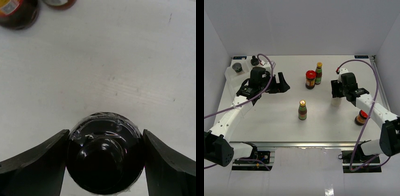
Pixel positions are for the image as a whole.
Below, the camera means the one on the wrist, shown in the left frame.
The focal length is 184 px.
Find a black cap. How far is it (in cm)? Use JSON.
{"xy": [104, 154], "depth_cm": 10.8}
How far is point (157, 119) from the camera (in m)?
0.261
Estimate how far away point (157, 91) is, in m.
0.259
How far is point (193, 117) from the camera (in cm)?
26.1
